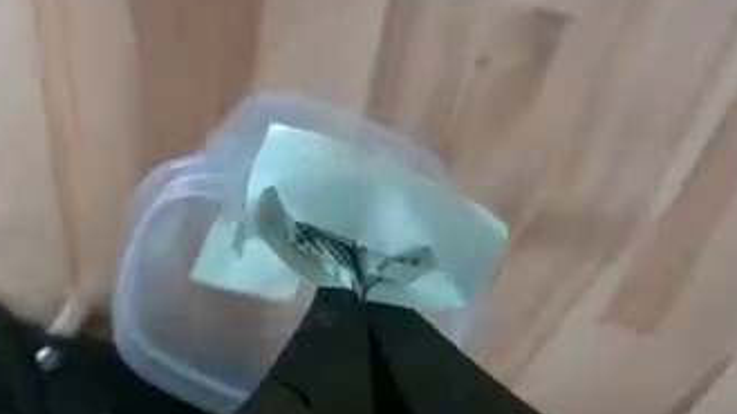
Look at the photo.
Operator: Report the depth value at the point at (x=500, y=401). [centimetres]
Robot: Approximately 7 centimetres.
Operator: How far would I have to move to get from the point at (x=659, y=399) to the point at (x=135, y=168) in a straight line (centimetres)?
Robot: Approximately 20 centimetres.
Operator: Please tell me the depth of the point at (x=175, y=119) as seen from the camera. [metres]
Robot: Approximately 0.22 metres.
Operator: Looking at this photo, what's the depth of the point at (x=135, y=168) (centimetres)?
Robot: Approximately 24 centimetres.
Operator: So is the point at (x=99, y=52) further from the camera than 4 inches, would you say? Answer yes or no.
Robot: Yes.
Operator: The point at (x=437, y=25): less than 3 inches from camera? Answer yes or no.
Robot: No.
